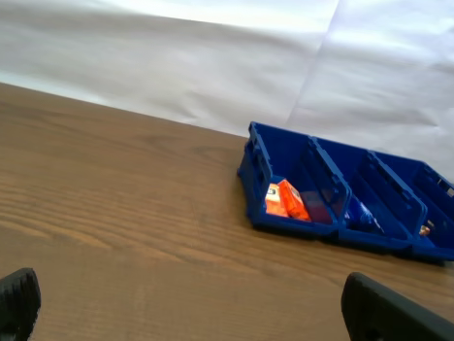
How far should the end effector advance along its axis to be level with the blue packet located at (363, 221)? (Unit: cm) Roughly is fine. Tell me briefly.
Close to 27 cm.
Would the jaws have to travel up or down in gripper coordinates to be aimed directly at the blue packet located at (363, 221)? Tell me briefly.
Move down.
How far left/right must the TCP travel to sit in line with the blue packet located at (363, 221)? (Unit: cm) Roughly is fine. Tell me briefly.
21 cm to the right, roughly.
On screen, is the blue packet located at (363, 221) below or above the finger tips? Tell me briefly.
The blue packet located at (363, 221) appears above the finger tips in the photo.
